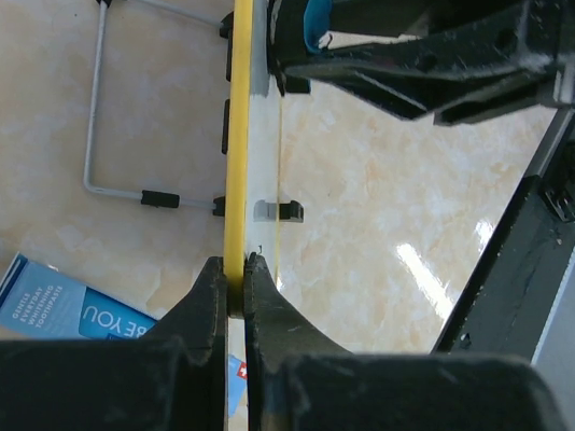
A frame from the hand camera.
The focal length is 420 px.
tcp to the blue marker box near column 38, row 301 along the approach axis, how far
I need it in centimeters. 3.0 centimeters
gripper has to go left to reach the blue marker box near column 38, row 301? yes
